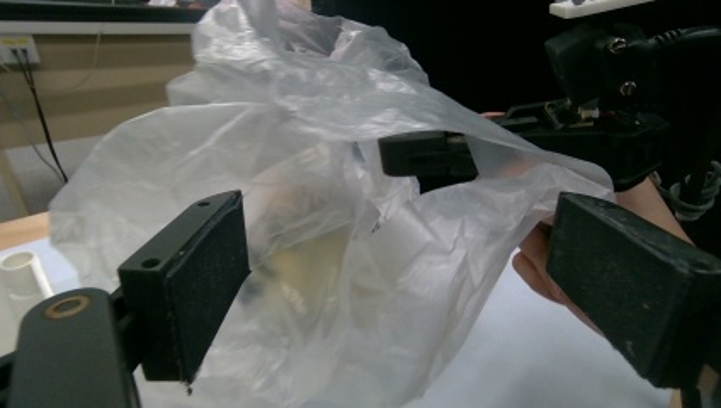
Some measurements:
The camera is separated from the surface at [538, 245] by 23.1cm.
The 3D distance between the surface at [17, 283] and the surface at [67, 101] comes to 131.6cm.
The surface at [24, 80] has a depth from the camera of 113.9cm.
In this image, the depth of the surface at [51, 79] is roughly 118.3cm.
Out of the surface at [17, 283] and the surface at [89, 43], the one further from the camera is the surface at [89, 43].
